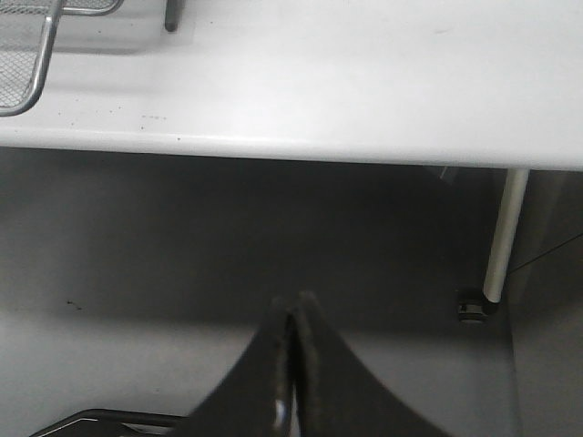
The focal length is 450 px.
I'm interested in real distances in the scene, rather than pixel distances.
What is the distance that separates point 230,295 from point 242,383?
100.6 centimetres

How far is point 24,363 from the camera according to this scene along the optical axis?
3.367 feet

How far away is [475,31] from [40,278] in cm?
108.2

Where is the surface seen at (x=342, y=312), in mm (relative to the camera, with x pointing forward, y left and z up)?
(1026, -124, -240)

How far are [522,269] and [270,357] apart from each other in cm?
85.3

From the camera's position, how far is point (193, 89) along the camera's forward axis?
0.388 m

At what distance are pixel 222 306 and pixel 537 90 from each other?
2.721ft

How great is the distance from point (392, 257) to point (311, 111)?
2.392 feet

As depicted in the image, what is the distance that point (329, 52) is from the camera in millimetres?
400

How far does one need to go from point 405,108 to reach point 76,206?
99.1 cm

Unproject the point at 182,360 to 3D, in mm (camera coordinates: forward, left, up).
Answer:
(1016, 239, -343)

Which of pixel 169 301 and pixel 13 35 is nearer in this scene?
pixel 13 35

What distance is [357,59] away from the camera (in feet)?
1.301

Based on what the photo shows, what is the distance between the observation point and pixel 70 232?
112.1 centimetres

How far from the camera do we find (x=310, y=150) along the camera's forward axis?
14.54 inches

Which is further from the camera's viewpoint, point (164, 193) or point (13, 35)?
point (164, 193)

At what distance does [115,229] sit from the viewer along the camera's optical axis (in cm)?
111.5

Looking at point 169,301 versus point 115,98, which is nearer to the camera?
point 115,98

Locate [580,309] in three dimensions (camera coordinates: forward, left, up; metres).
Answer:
(0.638, -0.412, -0.143)

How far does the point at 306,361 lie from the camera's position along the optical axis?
81 millimetres

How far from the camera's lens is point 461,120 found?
1.223 ft
